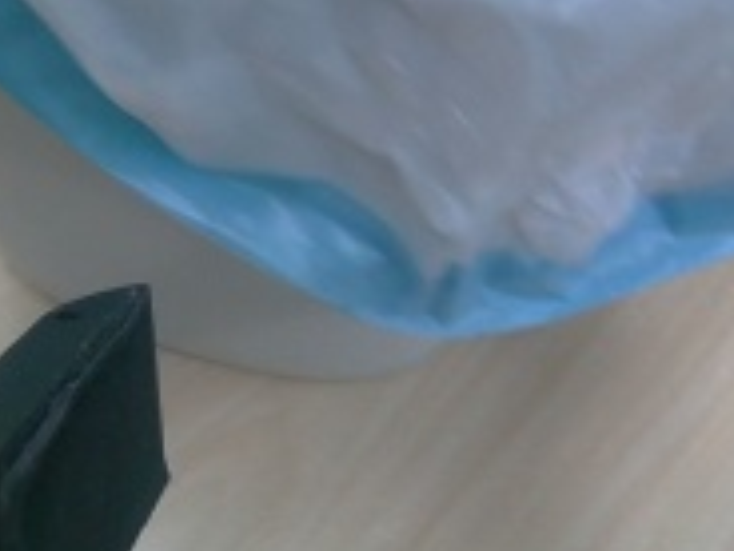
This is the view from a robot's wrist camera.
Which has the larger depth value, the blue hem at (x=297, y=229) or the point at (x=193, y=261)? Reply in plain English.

Measured from the camera, the farther of the blue hem at (x=297, y=229) and the point at (x=193, y=261) is the point at (x=193, y=261).

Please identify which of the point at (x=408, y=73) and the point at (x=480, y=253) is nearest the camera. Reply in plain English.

Of the point at (x=408, y=73) and the point at (x=480, y=253), the shallower in depth is the point at (x=408, y=73).

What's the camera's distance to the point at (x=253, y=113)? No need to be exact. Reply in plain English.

The z-distance from the camera to the point at (x=253, y=113) is 141 mm.

